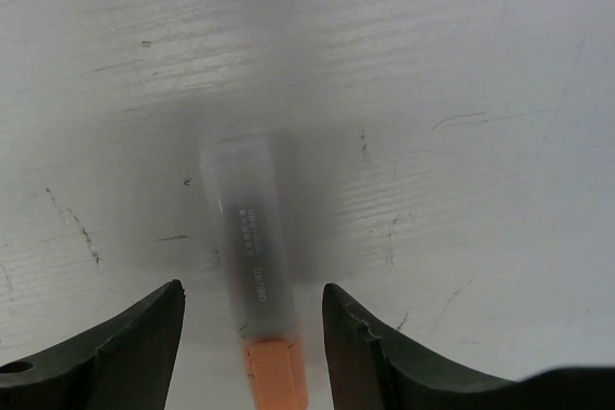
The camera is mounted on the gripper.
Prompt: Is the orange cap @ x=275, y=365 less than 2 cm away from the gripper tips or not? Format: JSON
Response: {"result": false}

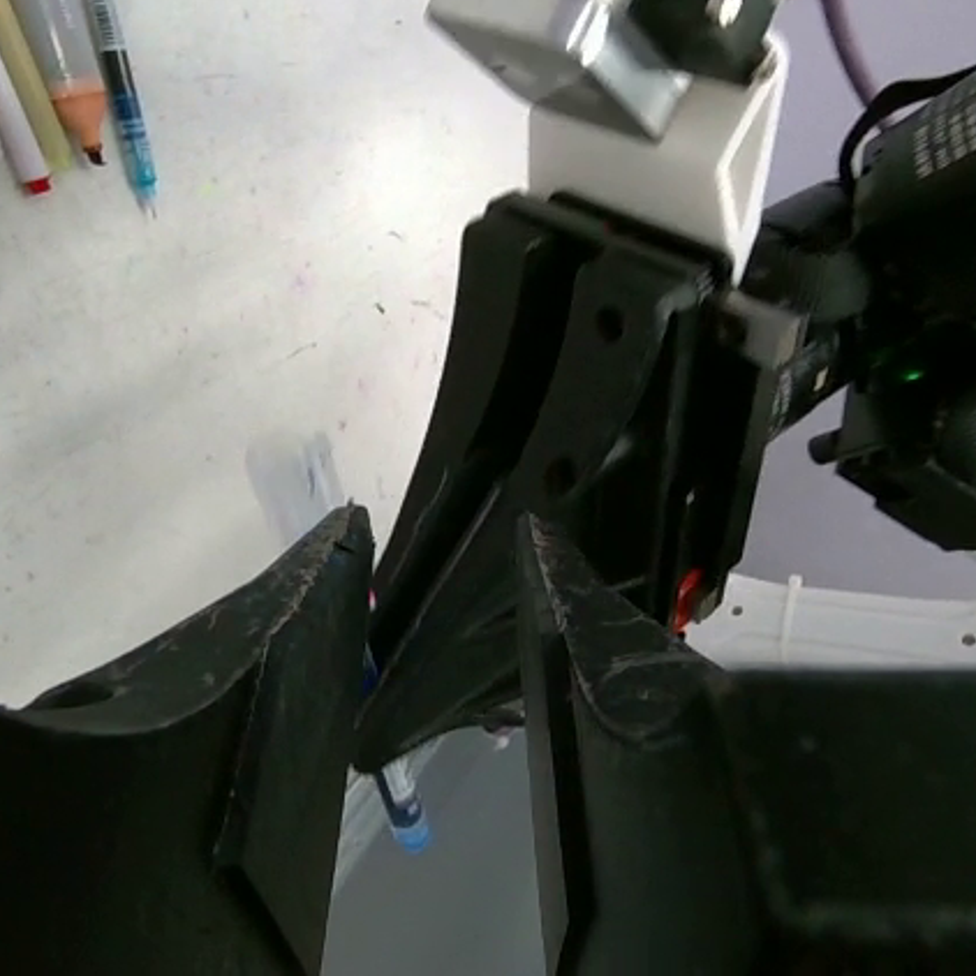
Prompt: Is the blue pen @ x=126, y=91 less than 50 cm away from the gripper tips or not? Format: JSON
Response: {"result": true}

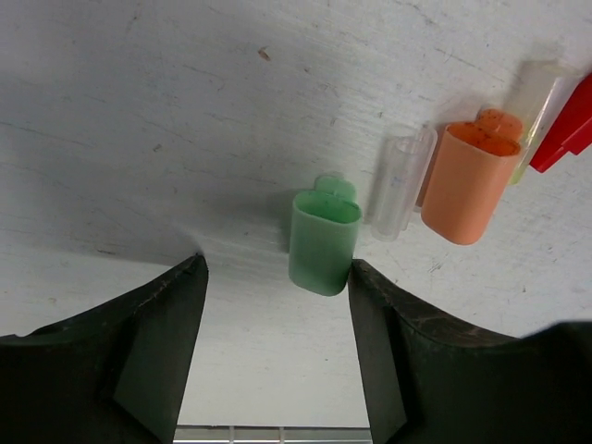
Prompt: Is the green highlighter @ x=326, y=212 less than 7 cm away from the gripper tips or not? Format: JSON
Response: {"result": true}

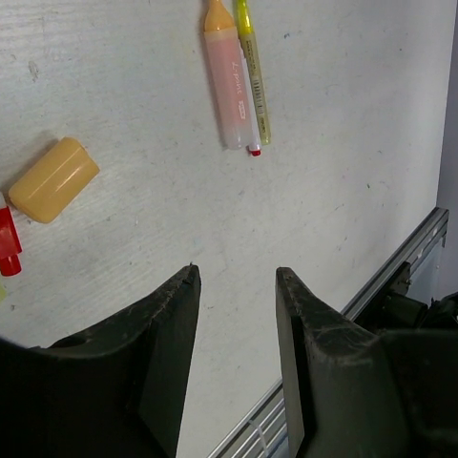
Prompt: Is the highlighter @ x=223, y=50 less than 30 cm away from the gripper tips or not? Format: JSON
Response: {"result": true}

